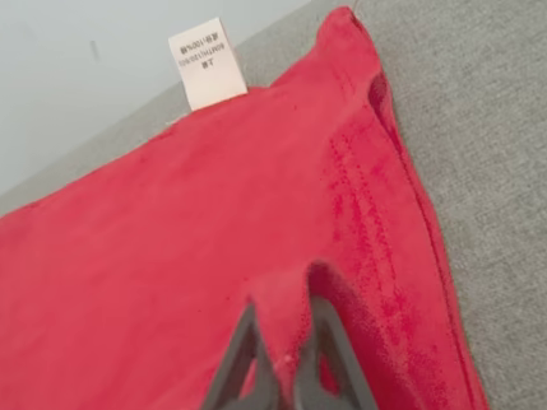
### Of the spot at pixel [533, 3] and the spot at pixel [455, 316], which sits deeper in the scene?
The spot at pixel [533, 3]

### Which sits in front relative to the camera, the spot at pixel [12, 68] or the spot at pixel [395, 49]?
The spot at pixel [395, 49]

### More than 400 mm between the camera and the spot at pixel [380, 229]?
Nope

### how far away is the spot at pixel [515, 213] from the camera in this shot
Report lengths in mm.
Around 161 mm

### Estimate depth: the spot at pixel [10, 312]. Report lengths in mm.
Around 252 mm

